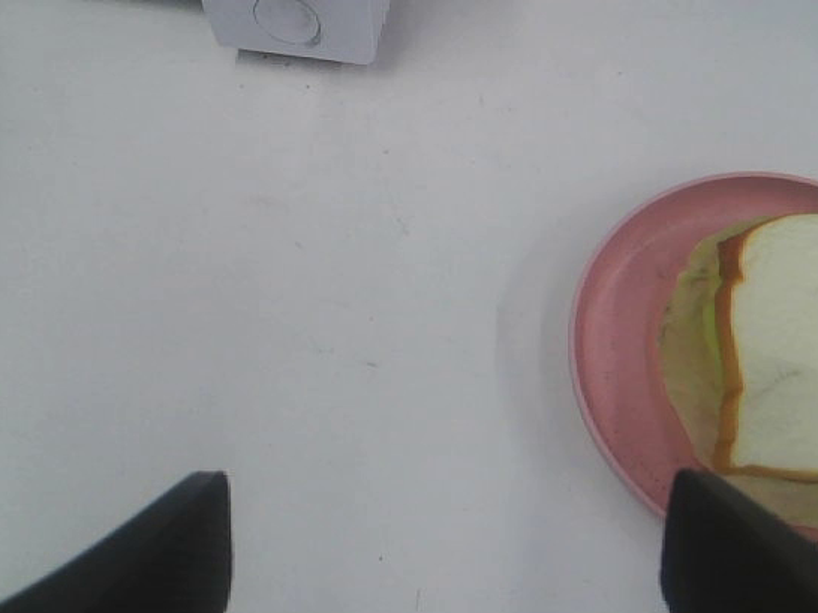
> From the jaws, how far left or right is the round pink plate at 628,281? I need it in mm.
Right by 102 millimetres
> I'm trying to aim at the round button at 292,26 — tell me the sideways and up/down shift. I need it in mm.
Left by 79 millimetres / up by 81 millimetres
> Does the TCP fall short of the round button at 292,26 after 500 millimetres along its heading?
No
